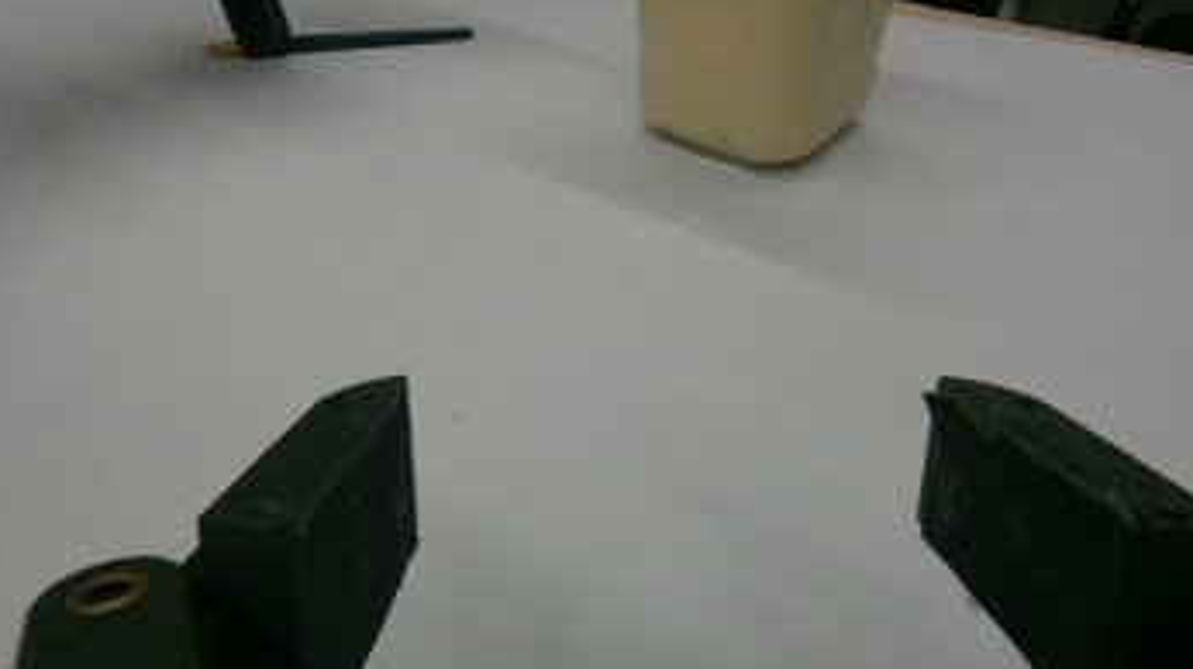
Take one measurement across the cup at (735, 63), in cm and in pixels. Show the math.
Physical size ~ 9.7 cm
Edges: (639, 63), (877, 63)
Size in pixels = 877 - 639 = 238 px
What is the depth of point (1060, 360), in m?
0.226
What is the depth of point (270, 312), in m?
0.248
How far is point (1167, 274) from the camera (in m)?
0.256
